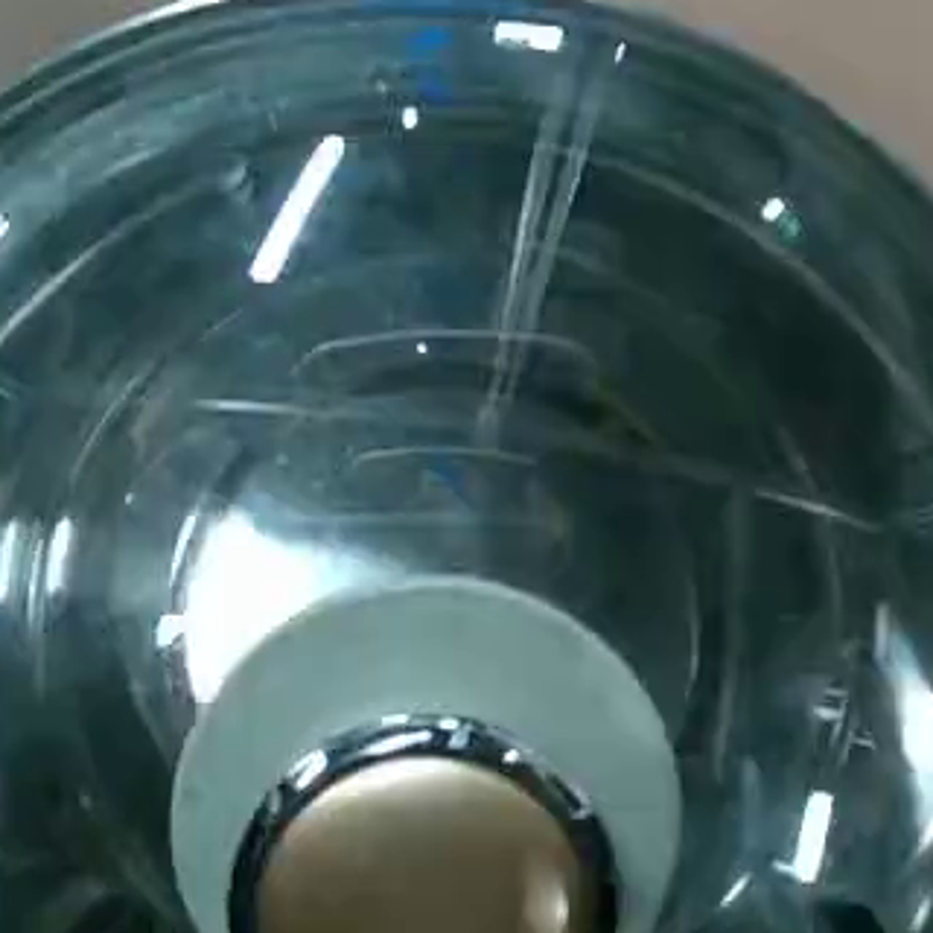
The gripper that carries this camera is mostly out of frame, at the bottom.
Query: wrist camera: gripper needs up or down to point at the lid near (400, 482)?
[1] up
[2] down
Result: 1
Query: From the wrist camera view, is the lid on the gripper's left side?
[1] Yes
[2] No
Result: 1
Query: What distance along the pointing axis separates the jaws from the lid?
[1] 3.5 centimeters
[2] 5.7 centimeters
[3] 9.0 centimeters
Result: 1
